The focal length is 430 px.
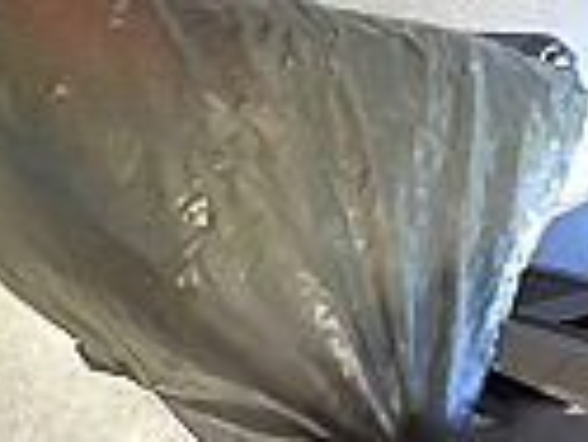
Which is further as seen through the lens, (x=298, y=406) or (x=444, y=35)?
(x=444, y=35)

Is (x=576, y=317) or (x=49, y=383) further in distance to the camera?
(x=49, y=383)

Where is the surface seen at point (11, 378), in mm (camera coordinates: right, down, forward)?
(-443, 248, 652)

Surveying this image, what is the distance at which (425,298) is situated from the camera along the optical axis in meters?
0.13

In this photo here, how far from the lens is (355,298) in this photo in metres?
0.12

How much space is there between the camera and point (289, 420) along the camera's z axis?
0.400ft

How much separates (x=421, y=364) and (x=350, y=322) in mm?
30

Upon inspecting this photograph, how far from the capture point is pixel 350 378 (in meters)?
0.12

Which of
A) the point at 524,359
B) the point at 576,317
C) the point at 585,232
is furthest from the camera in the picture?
the point at 585,232

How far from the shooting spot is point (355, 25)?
143mm

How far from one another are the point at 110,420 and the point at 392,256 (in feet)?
2.48

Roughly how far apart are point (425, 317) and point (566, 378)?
0.620ft

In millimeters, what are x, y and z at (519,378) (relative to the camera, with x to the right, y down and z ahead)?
(142, 99, 274)

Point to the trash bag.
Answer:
(237,213)

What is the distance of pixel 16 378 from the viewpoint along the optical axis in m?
0.66

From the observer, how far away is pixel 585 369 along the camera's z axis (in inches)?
10.03

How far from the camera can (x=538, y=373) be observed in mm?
267
